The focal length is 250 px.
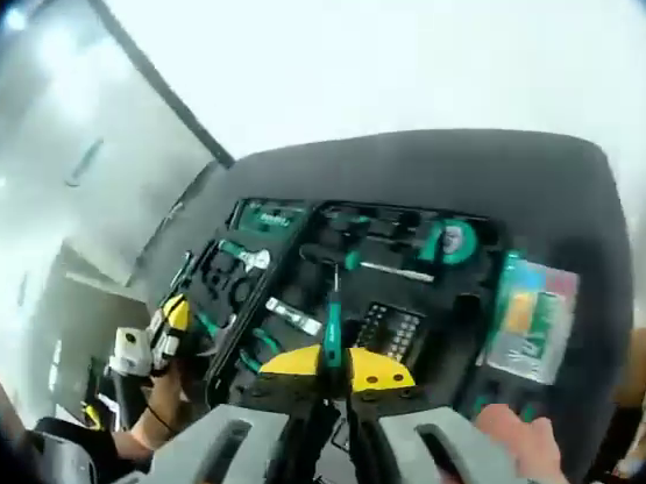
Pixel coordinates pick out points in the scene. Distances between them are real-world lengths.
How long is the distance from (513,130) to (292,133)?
18.53 inches

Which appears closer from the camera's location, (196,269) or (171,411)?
(171,411)

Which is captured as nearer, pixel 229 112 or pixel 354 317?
pixel 354 317

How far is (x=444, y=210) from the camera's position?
223mm

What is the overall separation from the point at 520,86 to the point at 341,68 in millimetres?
275

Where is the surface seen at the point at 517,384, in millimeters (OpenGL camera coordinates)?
(126, -97, -103)

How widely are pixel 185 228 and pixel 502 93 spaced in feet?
2.638

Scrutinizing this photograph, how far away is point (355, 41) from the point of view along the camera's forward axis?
0.882ft

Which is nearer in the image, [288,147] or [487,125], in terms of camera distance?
[487,125]

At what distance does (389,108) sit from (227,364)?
43.8 cm

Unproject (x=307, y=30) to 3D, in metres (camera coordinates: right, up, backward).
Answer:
(-0.031, 0.333, -0.281)

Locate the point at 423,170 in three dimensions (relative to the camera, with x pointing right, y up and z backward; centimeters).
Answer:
(12.6, 9.0, -28.3)

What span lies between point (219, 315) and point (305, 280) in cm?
14.2

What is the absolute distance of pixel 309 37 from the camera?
11.56 inches

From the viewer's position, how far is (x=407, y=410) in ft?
0.186

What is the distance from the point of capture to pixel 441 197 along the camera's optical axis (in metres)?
0.239

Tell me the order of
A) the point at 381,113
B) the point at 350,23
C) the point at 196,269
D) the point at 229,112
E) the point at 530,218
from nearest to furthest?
the point at 530,218 → the point at 350,23 → the point at 381,113 → the point at 196,269 → the point at 229,112

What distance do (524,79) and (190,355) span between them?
23.53 inches

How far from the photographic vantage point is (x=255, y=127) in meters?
0.594

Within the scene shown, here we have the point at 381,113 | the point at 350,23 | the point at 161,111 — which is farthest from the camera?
the point at 161,111

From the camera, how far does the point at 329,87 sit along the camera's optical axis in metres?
0.375

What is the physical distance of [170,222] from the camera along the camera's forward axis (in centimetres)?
84.7

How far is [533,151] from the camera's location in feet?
0.666
